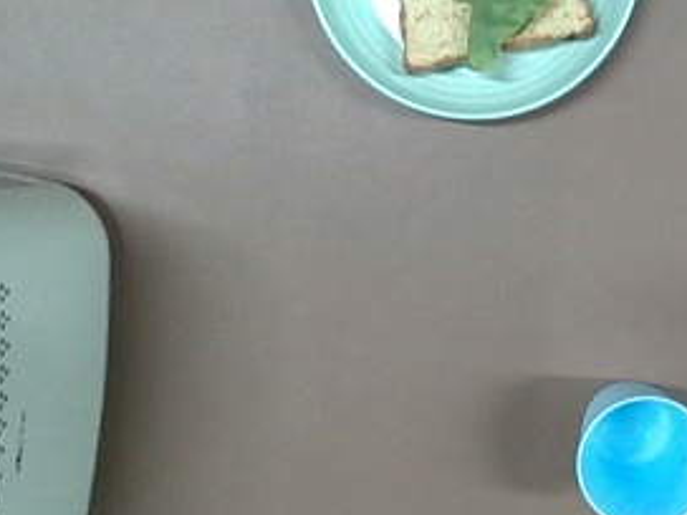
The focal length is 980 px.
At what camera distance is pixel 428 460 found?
630mm

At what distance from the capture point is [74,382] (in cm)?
59.6

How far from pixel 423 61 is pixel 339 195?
10.0 centimetres

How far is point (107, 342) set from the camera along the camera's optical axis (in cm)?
63.6

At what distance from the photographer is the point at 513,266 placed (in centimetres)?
60.8

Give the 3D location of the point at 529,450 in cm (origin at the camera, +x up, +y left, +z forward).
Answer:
(-12.4, -11.9, 61.8)

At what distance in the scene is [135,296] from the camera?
0.651m

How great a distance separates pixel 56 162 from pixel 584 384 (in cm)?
35.9

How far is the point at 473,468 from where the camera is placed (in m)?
0.626

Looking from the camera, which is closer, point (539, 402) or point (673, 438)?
point (673, 438)

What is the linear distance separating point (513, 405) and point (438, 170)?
6.16 inches

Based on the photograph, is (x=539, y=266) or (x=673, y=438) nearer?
(x=673, y=438)

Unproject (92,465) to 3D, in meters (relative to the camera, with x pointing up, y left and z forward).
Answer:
(-0.129, 0.152, 0.642)

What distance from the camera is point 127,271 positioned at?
650 millimetres

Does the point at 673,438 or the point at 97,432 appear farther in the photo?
the point at 97,432

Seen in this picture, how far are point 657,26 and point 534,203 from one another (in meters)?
0.133

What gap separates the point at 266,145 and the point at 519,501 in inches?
10.91

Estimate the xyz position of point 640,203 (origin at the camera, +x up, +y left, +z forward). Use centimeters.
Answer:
(3.4, -18.5, 59.0)

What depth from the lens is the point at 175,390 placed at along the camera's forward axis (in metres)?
0.653

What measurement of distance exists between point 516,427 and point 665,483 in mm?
105

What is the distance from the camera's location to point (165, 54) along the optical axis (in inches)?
24.85
